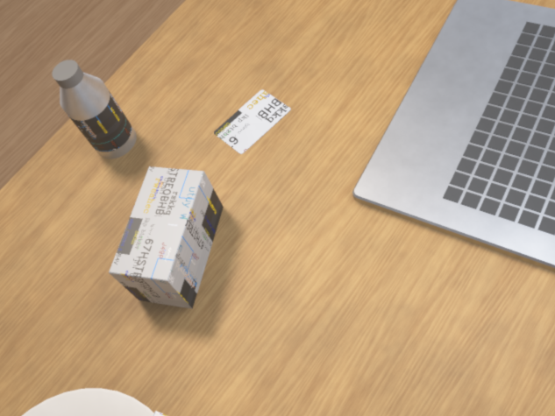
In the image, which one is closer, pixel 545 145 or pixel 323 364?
pixel 323 364

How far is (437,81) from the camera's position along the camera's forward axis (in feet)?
2.214

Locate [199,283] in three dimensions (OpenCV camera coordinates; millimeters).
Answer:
(-83, 80, 611)

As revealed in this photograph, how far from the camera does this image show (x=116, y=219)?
679 millimetres

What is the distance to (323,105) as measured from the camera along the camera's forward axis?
70.5cm

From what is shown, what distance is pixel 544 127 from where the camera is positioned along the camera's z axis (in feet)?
2.016

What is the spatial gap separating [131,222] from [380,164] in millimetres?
272

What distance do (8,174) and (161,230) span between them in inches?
53.63

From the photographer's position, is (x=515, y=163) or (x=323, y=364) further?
(x=515, y=163)

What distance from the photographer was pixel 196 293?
60.7 cm

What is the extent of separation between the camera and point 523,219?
56.6 cm

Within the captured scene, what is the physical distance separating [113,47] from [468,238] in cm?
164.3

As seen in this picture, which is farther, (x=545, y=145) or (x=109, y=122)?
(x=109, y=122)

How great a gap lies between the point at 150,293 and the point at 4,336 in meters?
0.182

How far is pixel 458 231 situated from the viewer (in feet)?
1.886

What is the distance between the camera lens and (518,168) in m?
0.597

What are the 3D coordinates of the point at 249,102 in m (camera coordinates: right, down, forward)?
(-0.035, -0.133, 0.731)

